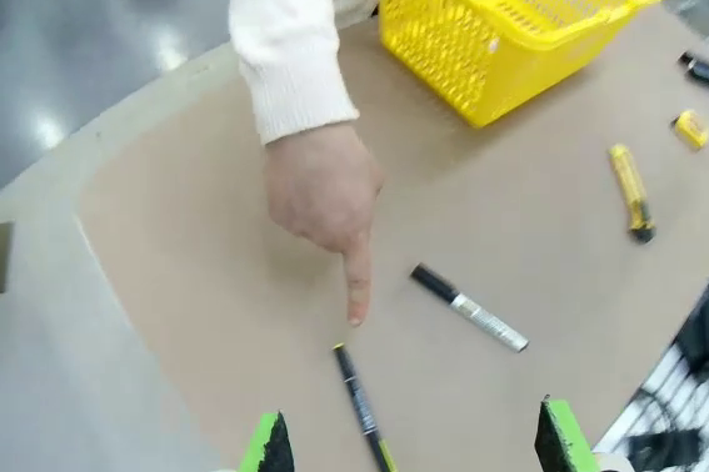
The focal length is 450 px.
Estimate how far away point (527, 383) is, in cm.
43.7
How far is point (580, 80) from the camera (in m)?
0.605
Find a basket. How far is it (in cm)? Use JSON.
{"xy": [490, 39], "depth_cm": 38.7}
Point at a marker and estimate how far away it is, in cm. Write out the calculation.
Location: (432, 280)
Opposite edges: (414, 269), (523, 348)
Size in the image = √((523 − 414)² + (348 − 269)²) = 135 px
Physical size ≈ 13.7 cm
Distance from the camera = focal length × physical size ÷ size in the image = 450 × 13.7 ÷ 135 = 45.7 cm
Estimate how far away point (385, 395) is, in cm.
41.6
